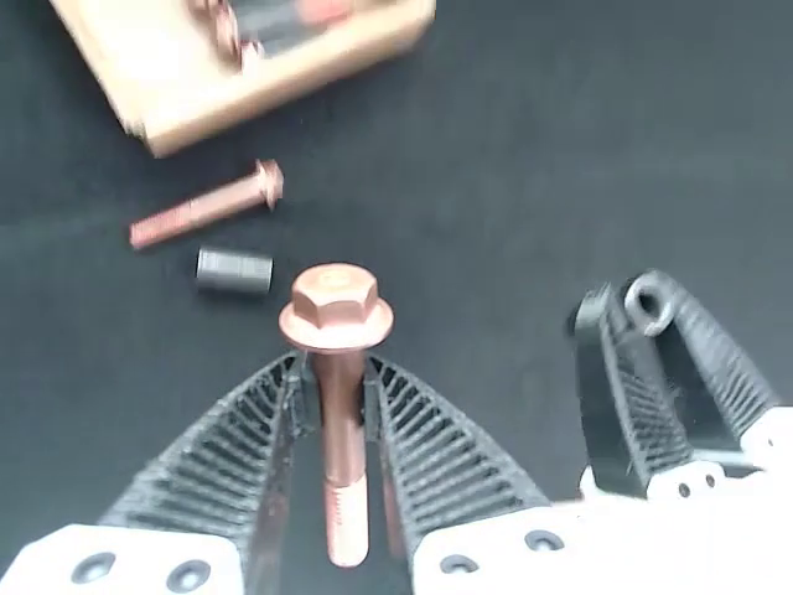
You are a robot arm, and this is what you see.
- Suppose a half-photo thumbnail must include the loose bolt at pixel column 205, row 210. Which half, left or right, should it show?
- left
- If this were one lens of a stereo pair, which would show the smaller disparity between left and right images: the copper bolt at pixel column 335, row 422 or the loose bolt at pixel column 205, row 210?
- the loose bolt
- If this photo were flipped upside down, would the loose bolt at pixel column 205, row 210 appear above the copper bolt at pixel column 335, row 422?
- no
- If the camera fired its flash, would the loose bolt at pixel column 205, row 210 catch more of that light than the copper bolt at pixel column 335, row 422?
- no
